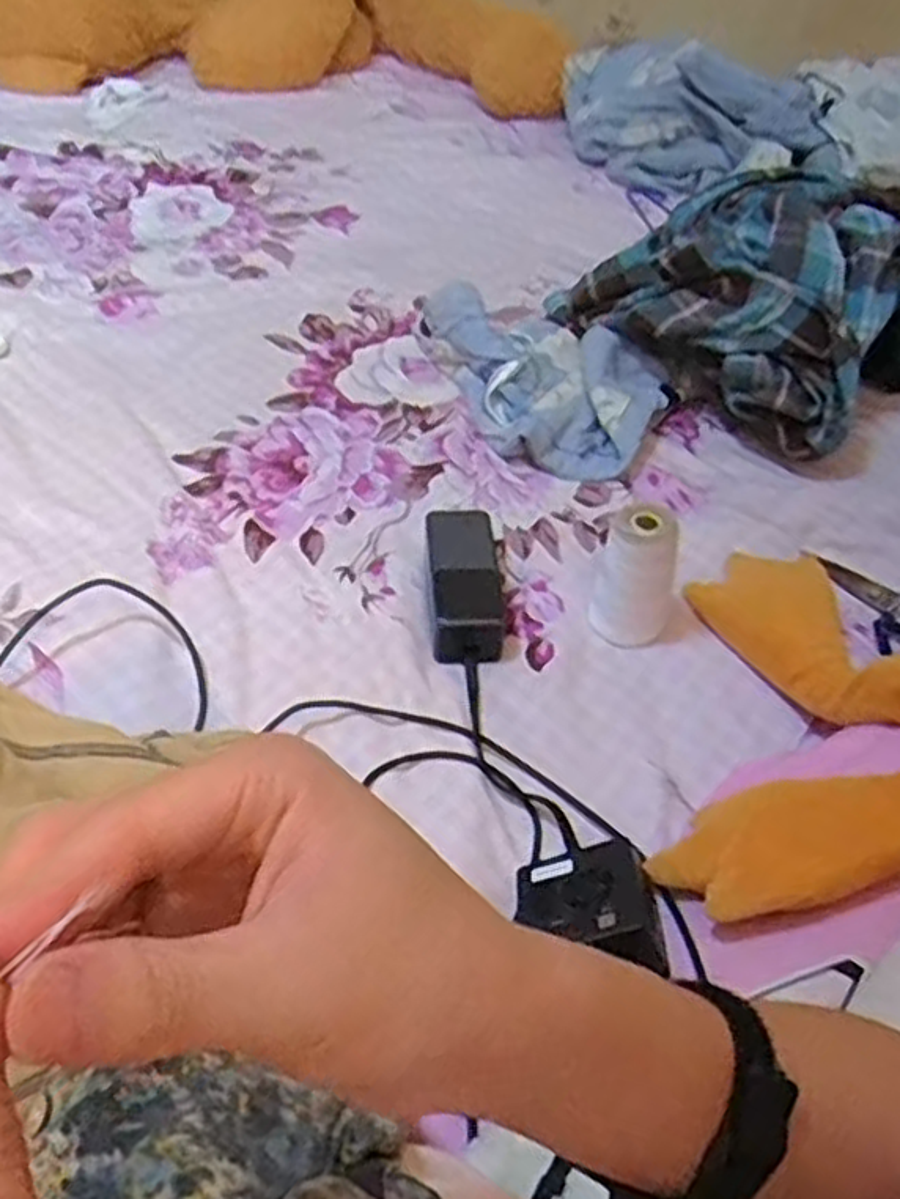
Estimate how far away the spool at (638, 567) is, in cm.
74.1
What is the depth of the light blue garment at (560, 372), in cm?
96.5
